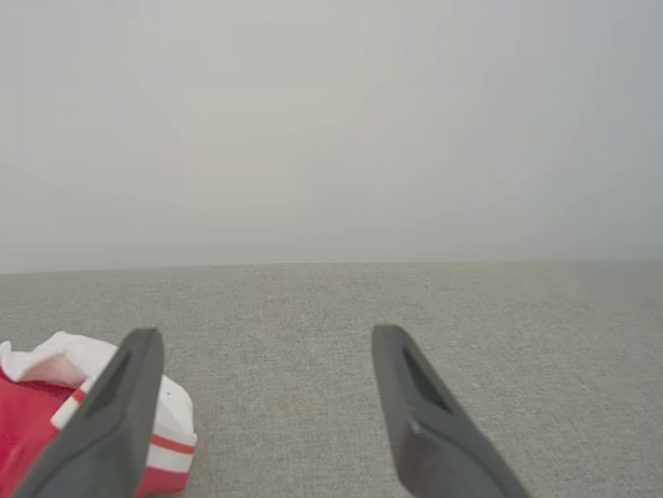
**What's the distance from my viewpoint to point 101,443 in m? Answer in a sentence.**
From the viewpoint of this photo, point 101,443 is 0.071 m away.

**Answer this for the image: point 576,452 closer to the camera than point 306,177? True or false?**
true

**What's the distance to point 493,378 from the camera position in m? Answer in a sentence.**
The distance between the lens and point 493,378 is 0.324 m.

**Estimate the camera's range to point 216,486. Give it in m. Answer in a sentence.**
Point 216,486 appears at a camera distance of 0.246 m.

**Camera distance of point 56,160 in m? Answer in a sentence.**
In camera coordinates, point 56,160 has a depth of 0.533 m.

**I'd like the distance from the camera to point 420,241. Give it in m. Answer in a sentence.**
By my estimate, point 420,241 is 0.676 m from the camera.

